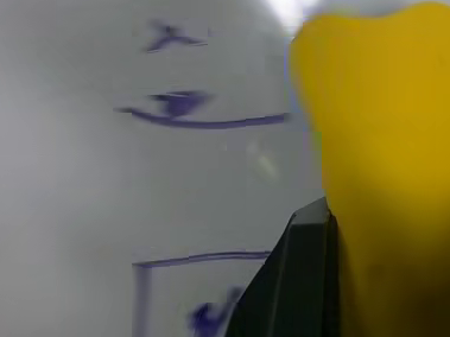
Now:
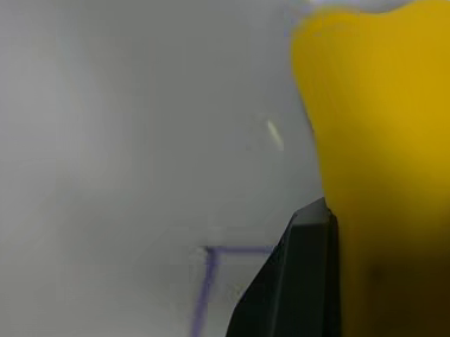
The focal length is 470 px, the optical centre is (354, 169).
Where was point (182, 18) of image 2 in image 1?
[92, 43]
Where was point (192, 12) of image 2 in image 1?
[102, 36]
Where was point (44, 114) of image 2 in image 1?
out of view
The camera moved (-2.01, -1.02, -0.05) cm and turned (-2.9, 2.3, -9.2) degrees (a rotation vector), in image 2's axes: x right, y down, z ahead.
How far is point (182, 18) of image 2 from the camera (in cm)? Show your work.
Match in image 1: (92, 43)
Lens distortion: small
With the camera's turn undone = (92, 43) rotated by (2.9, -2.3, 9.2) degrees = (89, -30)
Shift in x = 89 − 182 = -93 px
Pixels from centre = 89 − 354 = -265 px
Depth = (focal length × move right − pixels from centre × move ahead) / shift = (470 × (-2.01) − (-265) × (-0.05)) / (-93) = (-944.7 − 13.25) / (-93) = -957.95 / (-93) = 10.3 cm
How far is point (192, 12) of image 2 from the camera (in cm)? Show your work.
Match in image 1: (102, 36)
Lens distortion: small
With the camera's turn undone = (102, 36) rotated by (2.9, -2.3, 9.2) degrees = (100, -35)
Shift in x = 100 − 192 = -92 px
Pixels from centre = 100 − 354 = -254 px
Depth = (focal length × move right − pixels from centre × move ahead) / shift = (470 × (-2.01) − (-254) × (-0.05)) / (-92) = (-944.7 − 12.7) / (-92) = -957.4 / (-92) = 10.4 cm
